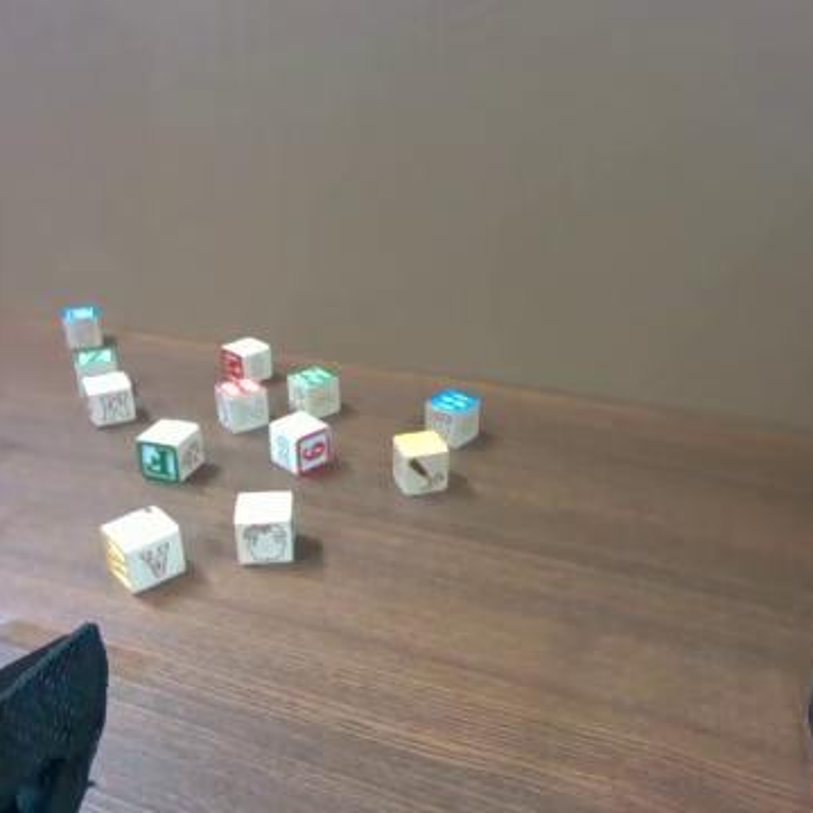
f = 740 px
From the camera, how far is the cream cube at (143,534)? 38.4cm
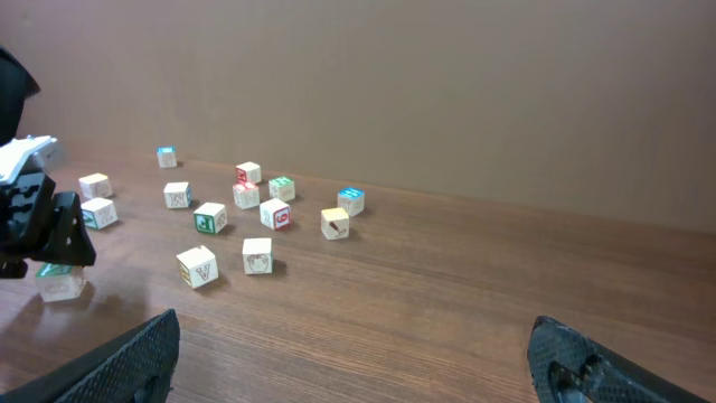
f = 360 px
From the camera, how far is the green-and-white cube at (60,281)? 35.2cm
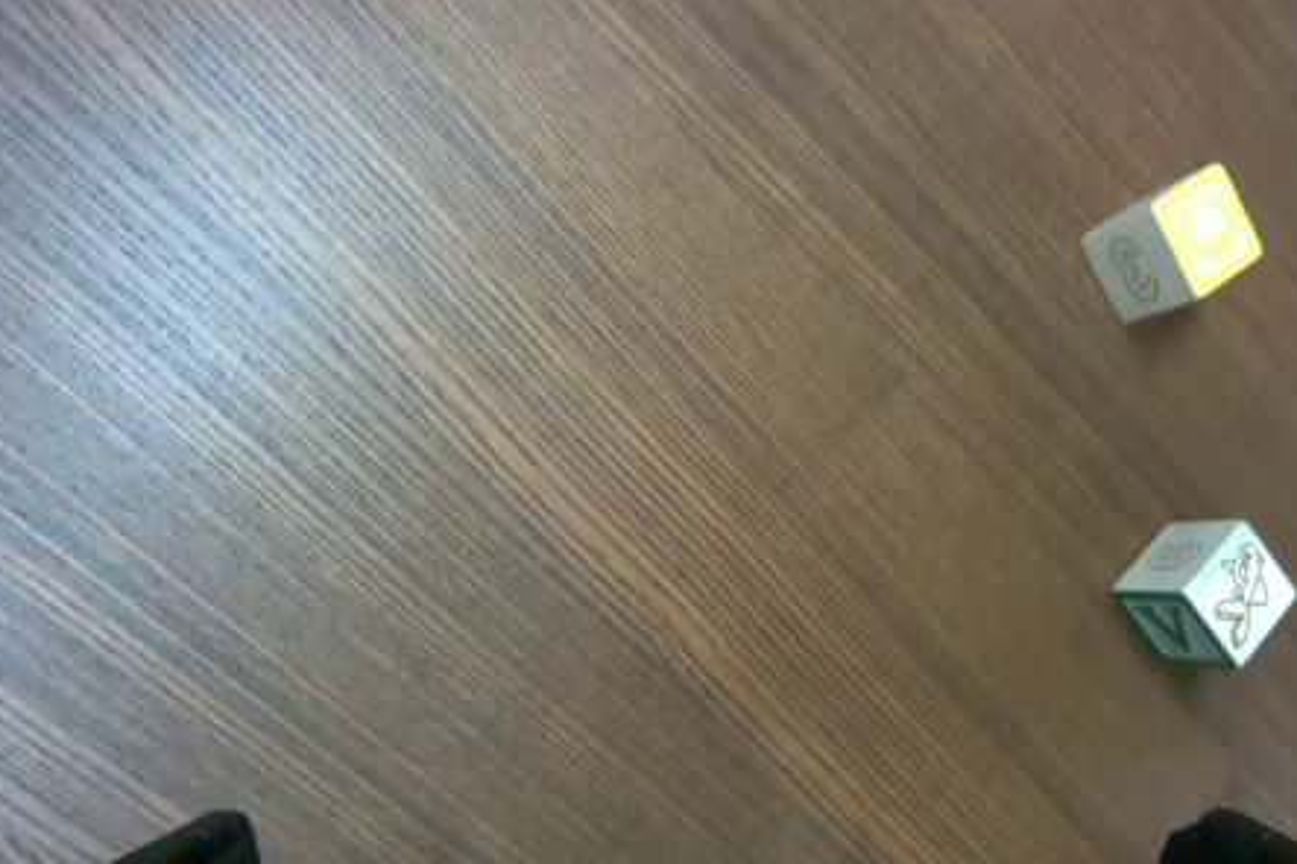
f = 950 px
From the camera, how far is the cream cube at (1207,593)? 25.8cm
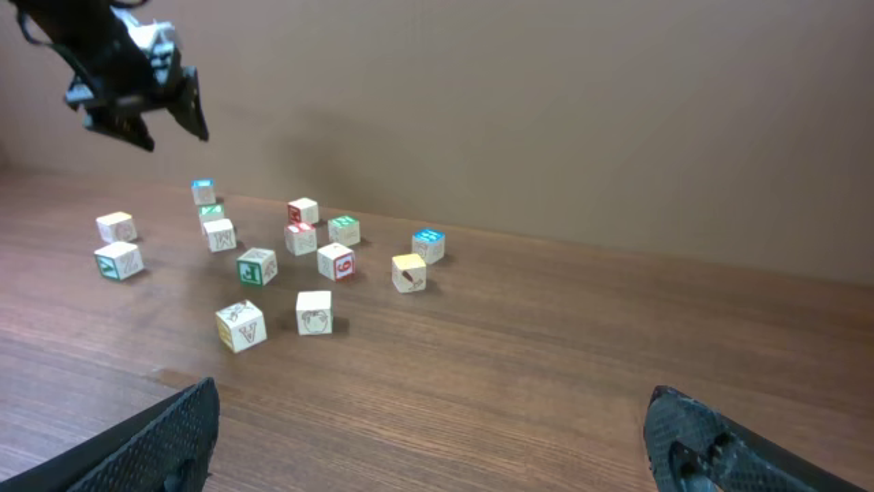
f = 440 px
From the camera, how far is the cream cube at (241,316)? 38.2cm
